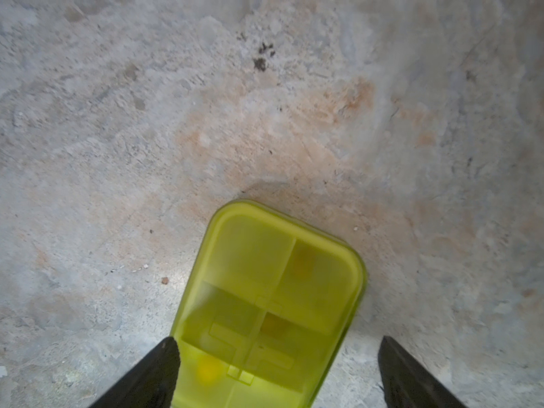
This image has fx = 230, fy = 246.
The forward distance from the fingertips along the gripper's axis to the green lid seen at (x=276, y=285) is 1.4 centimeters.
